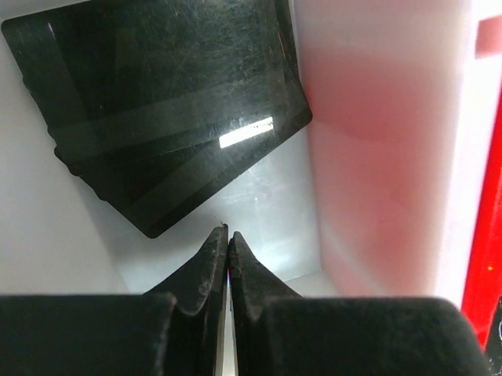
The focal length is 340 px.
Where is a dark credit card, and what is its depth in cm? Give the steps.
Position in the image: (157, 110)
Endpoints: (50, 135), (298, 78)
Span in the image = √((298 - 50)² + (135 - 78)²) = 254 px
Real span ≈ 9.4 cm
Distance from the camera = focal length × real span / span in the image = 340 × 9.4 / 254 = 12.6 cm
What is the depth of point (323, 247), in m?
0.173
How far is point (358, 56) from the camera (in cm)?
9.7
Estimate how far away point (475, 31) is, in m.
0.061
